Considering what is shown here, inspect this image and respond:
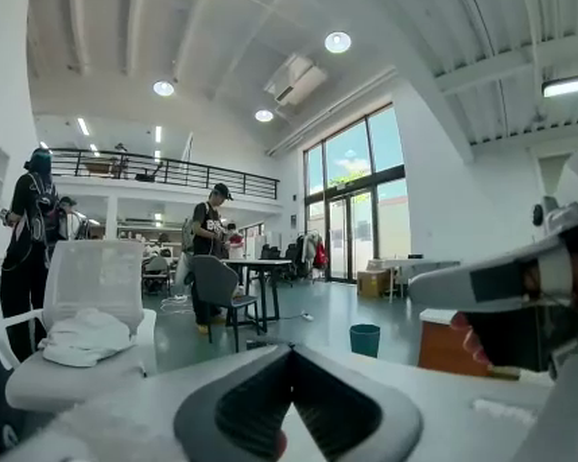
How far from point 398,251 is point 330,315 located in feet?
7.745

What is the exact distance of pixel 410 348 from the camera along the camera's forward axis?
1.502 m

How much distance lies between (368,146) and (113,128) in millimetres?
6813

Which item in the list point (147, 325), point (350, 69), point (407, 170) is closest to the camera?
point (147, 325)

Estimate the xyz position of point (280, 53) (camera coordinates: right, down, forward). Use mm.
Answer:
(-177, -4408, 4180)

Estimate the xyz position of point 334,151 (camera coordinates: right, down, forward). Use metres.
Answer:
(1.282, -2.236, 5.487)

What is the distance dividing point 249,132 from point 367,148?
4025 millimetres

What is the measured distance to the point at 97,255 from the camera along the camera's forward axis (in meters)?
0.689

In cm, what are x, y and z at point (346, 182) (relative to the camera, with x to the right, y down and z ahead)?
(148.0, -124.9, 507.8)

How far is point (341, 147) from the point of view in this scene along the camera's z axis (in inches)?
208.53

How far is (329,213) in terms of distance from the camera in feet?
18.356

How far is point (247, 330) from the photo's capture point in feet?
6.395

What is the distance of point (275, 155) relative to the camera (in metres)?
7.160

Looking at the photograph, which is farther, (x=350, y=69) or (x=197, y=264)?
(x=350, y=69)

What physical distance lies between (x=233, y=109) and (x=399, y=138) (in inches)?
203.66

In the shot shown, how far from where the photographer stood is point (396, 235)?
403.5 centimetres

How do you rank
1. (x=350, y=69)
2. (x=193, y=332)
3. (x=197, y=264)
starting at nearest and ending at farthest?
1. (x=197, y=264)
2. (x=193, y=332)
3. (x=350, y=69)

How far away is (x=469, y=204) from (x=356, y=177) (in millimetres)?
2665

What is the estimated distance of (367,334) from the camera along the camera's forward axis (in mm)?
1198

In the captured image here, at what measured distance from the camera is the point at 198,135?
5.779 metres

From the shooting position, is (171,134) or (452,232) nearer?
(452,232)

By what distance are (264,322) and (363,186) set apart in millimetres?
3954

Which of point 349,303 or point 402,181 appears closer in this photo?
point 349,303
